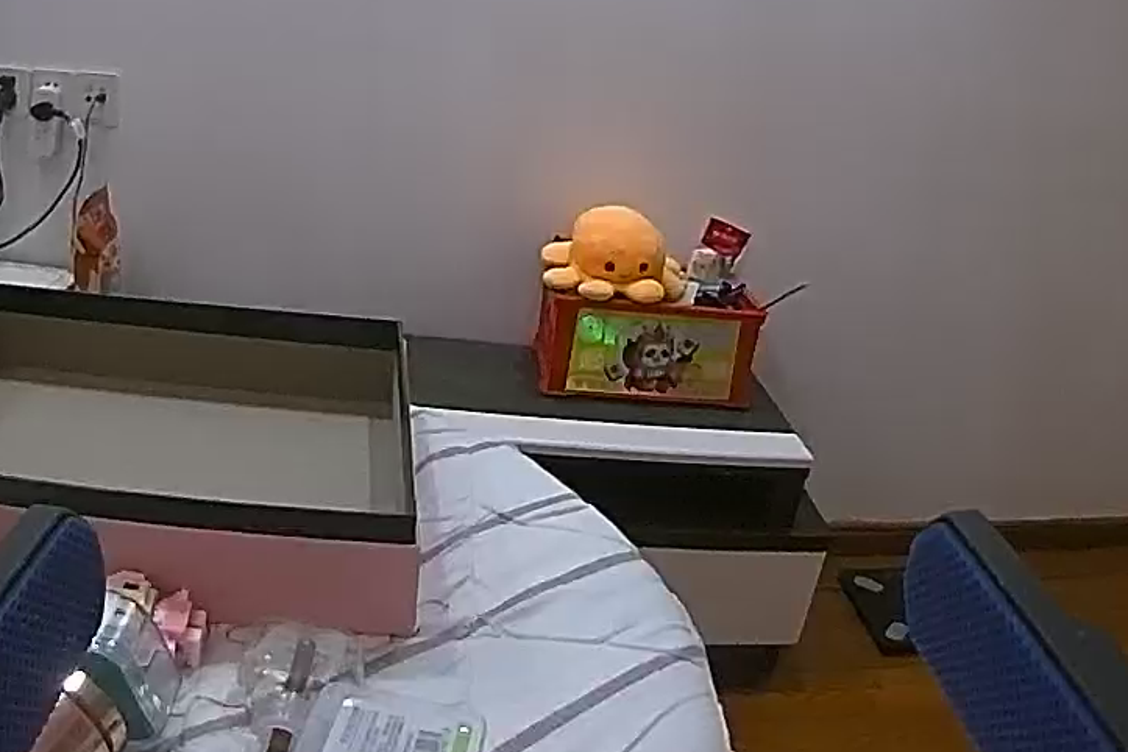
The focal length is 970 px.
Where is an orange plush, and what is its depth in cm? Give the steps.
Position in the image: (615, 251)
Endpoints: (542, 254), (665, 254)
Span in pixels = 665 - 542 = 123 px
True span ≈ 18.4 cm
Distance from the camera = focal length * true span / span in pixels = 970 * 18.4 / 123 = 145.1 cm
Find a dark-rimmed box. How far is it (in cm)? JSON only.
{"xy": [234, 448], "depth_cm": 51.1}
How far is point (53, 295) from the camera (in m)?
0.545
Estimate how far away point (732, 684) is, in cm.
134.3
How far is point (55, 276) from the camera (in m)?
1.490
